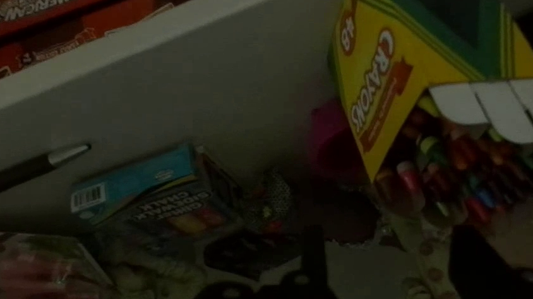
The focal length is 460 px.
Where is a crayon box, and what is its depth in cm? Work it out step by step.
Location: (159, 204)
Edge pixels: (94, 230), (232, 179)
Span in the image = √((232 - 94)² + (230 - 179)²) = 147 px
Real span ≈ 9.8 cm
Depth = focal length × real span / span in the image = 460 × 9.8 / 147 = 30.7 cm
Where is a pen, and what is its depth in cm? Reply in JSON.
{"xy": [41, 164], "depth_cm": 27.1}
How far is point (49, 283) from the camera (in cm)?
33.1
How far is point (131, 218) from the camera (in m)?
0.31
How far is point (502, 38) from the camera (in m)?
0.19
